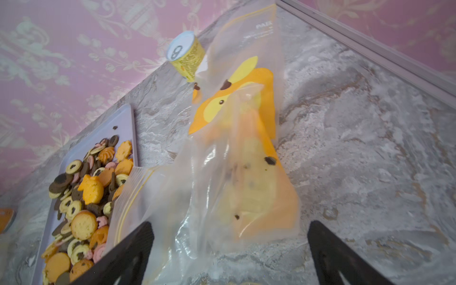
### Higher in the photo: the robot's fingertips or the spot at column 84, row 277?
the robot's fingertips

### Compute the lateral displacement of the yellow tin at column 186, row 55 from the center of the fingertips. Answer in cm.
8.5 to the left

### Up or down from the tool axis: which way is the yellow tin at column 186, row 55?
up

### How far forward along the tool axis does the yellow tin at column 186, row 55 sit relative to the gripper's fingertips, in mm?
284

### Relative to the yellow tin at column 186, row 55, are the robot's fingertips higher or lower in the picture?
lower

